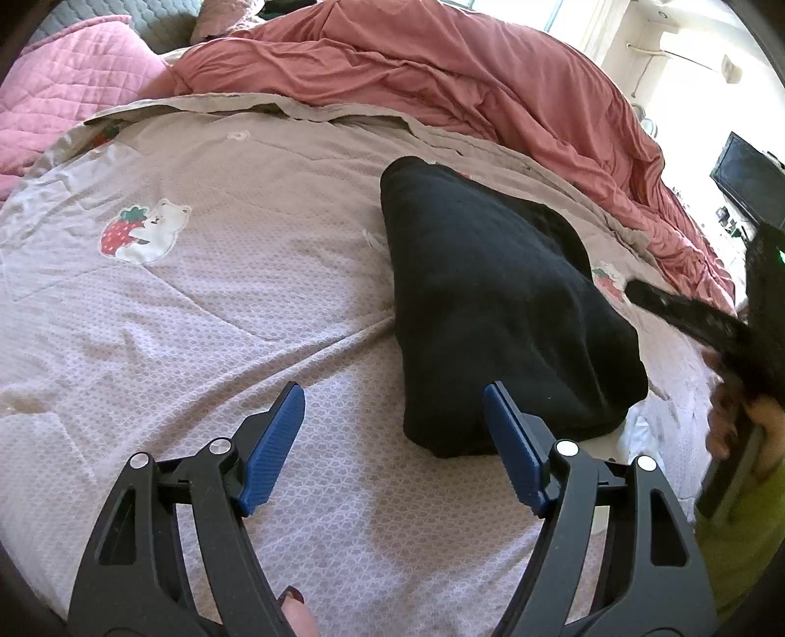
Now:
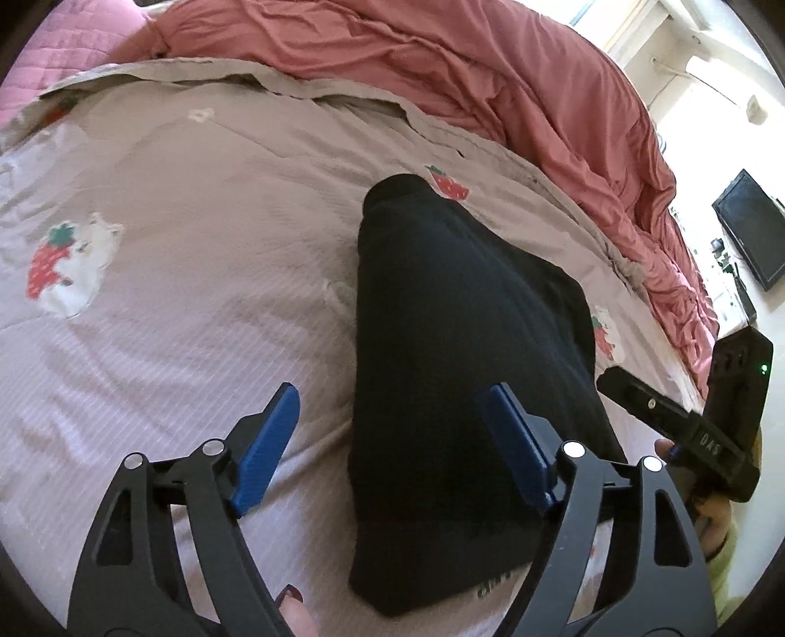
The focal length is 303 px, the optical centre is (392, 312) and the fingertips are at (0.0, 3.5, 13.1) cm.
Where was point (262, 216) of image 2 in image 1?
[307, 196]
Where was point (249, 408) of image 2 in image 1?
[313, 307]
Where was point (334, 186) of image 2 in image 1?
[360, 177]
